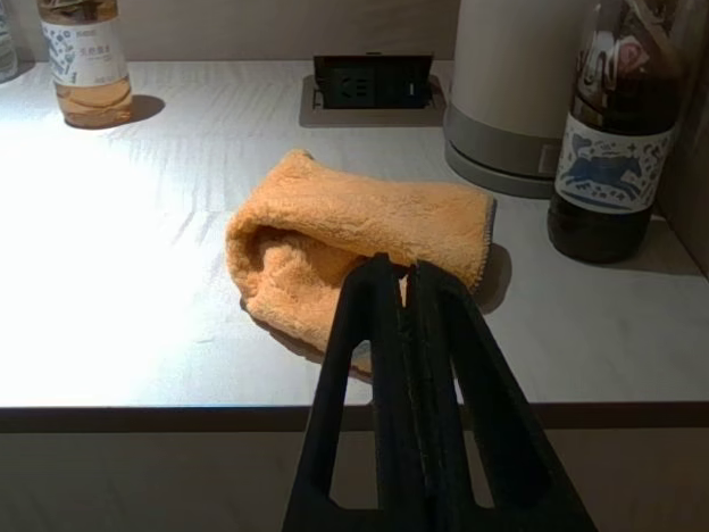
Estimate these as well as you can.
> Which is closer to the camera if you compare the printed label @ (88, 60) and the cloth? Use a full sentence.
In this photo, of the printed label @ (88, 60) and the cloth, the one closer to the camera is the cloth.
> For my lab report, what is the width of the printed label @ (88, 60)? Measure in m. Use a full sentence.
From the image, the width of the printed label @ (88, 60) is estimated at 0.058 meters.
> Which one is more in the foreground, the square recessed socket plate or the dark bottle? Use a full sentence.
Depth-wise, of the square recessed socket plate and the dark bottle, the nearer is the dark bottle.
